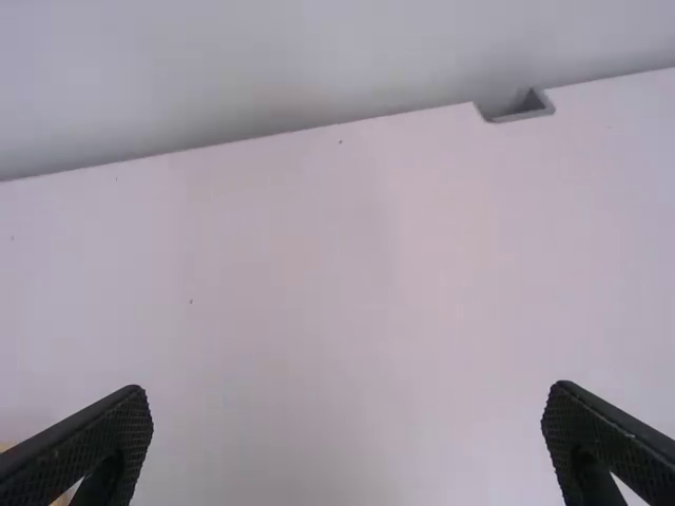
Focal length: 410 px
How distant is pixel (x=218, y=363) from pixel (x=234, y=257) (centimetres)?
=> About 7.1 cm, straight-line.
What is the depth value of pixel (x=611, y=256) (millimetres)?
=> Maybe 278 mm.
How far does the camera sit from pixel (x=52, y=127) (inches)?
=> I'd estimate 11.9 in.
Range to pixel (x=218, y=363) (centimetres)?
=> I'd say 23.7 cm.
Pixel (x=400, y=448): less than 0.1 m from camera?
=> Nope
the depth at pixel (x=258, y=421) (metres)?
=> 0.221 m or so.
